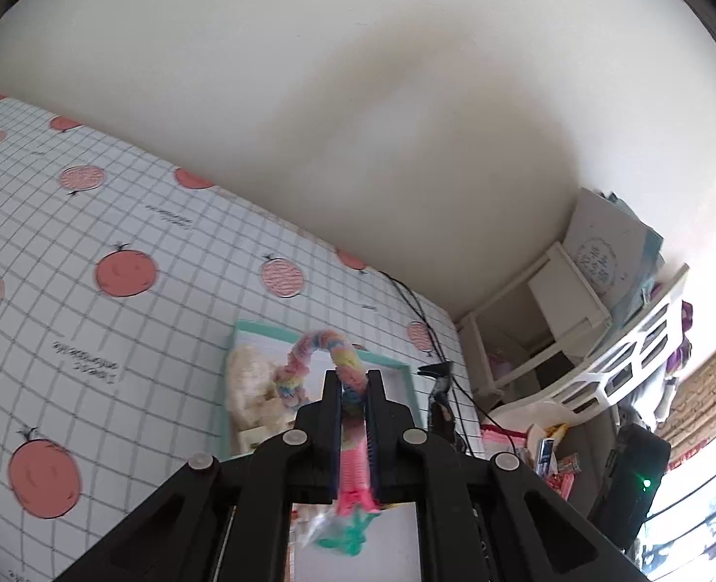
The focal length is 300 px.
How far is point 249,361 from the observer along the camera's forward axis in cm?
22.1

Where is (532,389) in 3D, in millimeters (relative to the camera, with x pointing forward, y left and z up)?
(712, -495, -270)

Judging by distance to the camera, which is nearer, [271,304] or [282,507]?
[282,507]

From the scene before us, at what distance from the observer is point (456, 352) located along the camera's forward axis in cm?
54.6

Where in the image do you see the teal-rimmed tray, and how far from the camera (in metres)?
(245, 328), 0.270 metres

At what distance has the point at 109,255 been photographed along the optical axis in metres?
0.23

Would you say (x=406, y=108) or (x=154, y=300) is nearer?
(x=154, y=300)

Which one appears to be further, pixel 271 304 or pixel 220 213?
pixel 220 213

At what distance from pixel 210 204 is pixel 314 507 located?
382 millimetres

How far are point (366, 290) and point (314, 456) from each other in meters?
0.41

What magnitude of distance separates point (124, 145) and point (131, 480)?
1.458 feet

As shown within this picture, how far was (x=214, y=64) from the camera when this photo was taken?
30.7 cm

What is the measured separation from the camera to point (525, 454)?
0.47 meters

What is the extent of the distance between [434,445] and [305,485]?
0.04 meters

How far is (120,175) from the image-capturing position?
0.943 ft

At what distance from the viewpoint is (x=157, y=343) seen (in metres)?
0.22

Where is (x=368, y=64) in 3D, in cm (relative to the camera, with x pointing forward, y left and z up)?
(33.8, -1.8, 32.1)

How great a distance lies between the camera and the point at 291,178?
17.89 inches
